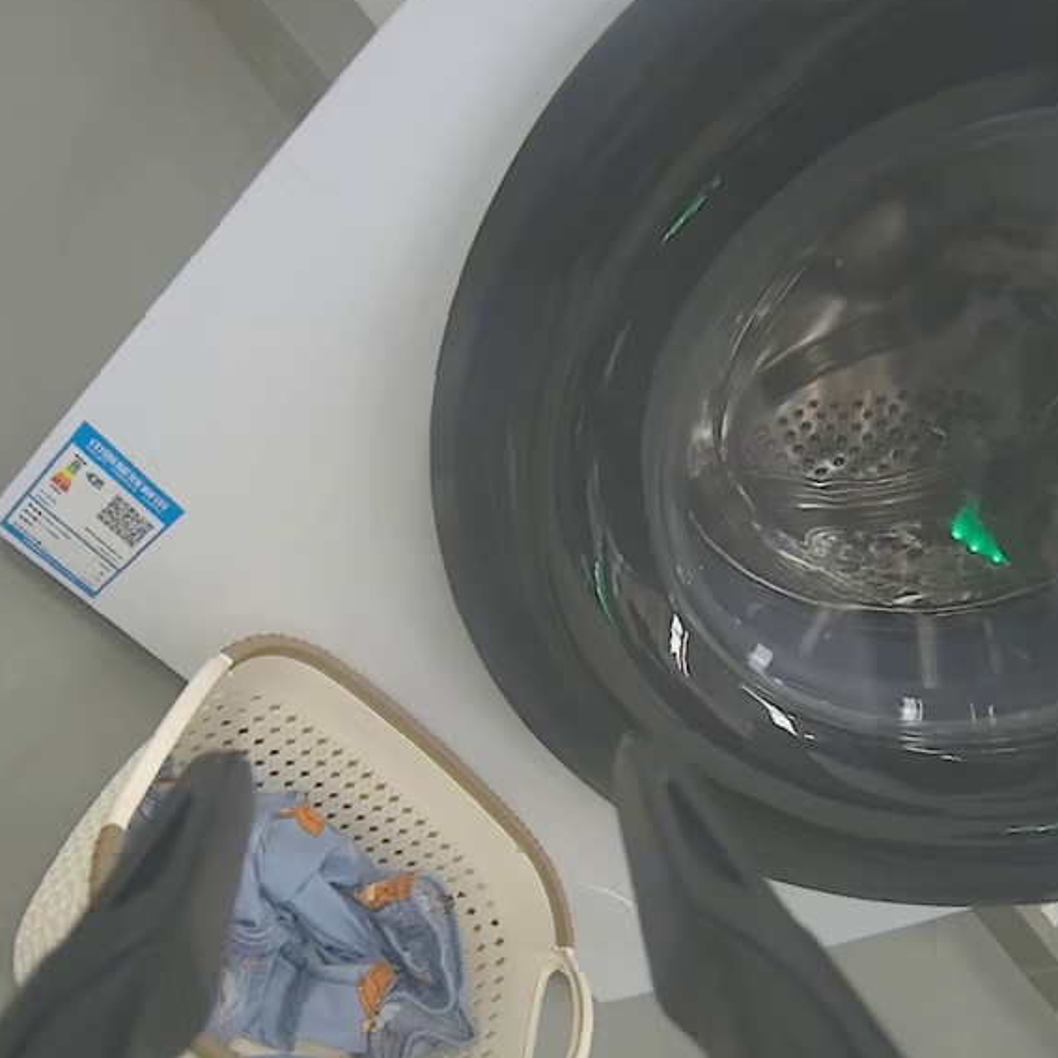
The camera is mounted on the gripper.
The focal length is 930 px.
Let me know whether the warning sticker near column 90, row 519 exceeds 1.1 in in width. Yes.
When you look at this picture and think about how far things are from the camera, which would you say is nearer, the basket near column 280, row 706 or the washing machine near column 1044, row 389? The washing machine.
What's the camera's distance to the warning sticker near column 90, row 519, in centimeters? About 49.2 cm.
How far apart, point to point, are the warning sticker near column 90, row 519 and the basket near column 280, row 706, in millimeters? About 144 mm.
